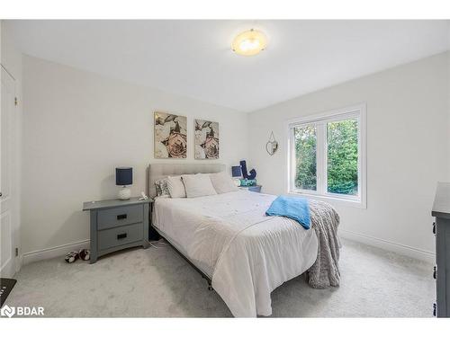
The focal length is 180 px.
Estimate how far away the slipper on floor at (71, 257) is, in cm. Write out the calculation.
Opposite edges: (65, 257), (78, 257)
Actual span ≈ 15.6 cm
Apparent span = 78 - 65 = 13 px
Distance from the camera = focal length · actual span / apparent span = 180 · 15.6 / 13 = 216.0 cm
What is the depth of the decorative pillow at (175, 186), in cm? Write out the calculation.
Opposite edges: (175, 175), (175, 198)
Actual span ≈ 34.1 cm
Apparent span = 198 - 175 = 23 px
Distance from the camera = focal length · actual span / apparent span = 180 · 34.1 / 23 = 266.9 cm
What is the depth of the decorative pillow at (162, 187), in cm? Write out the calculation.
Opposite edges: (162, 178), (162, 196)
Actual span ≈ 28.0 cm
Apparent span = 196 - 178 = 18 px
Distance from the camera = focal length · actual span / apparent span = 180 · 28.0 / 18 = 280.0 cm
